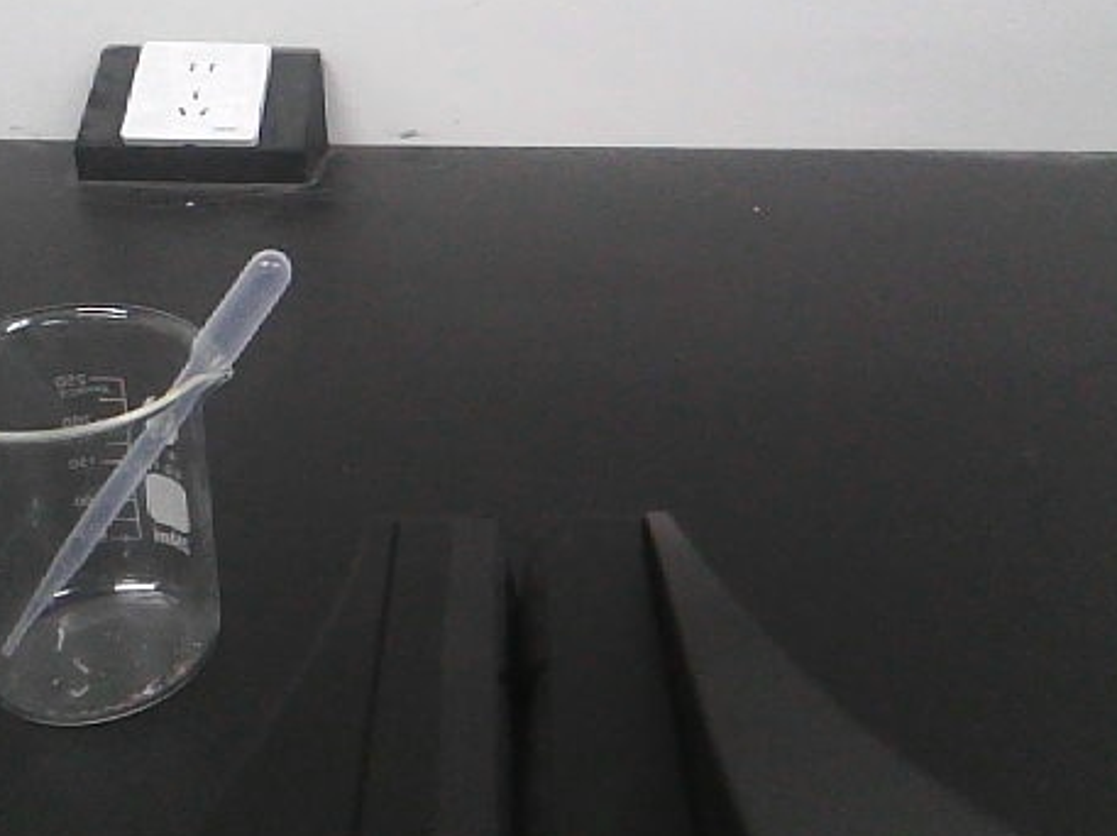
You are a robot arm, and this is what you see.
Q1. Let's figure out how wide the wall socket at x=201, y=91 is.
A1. about 85 mm

